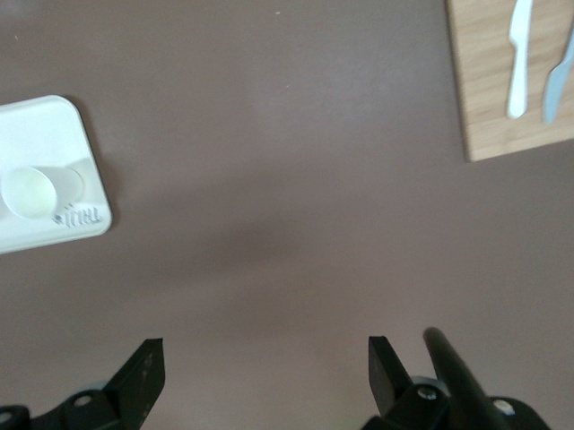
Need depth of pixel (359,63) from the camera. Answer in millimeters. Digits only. 497
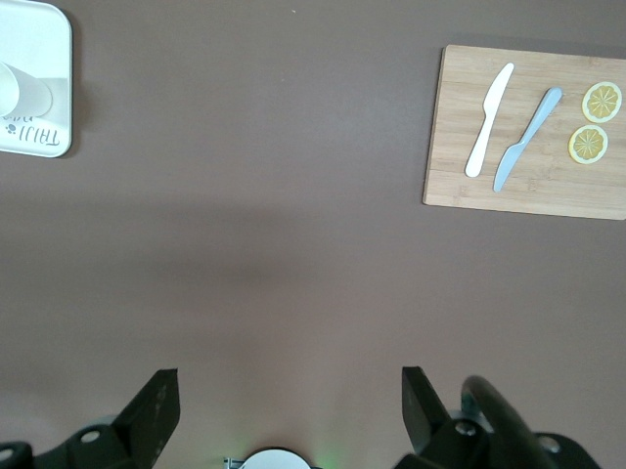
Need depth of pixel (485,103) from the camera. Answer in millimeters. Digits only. 574
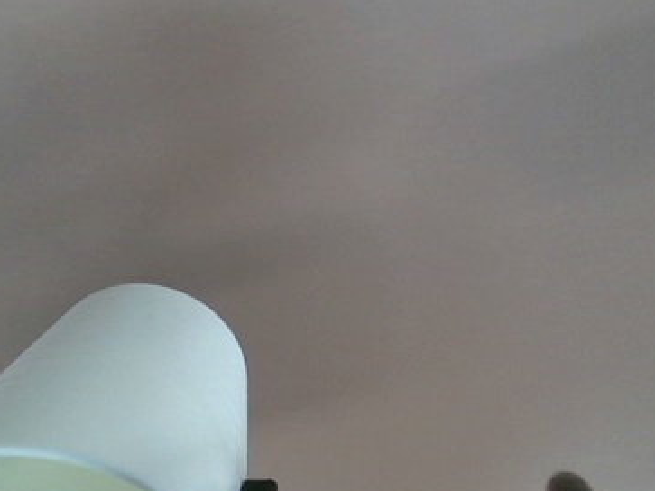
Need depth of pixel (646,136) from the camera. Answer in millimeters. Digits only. 372
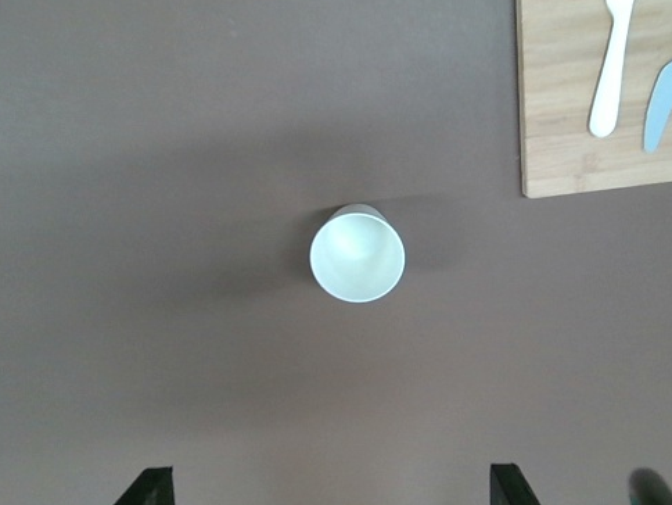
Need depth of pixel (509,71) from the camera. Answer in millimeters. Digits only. 465
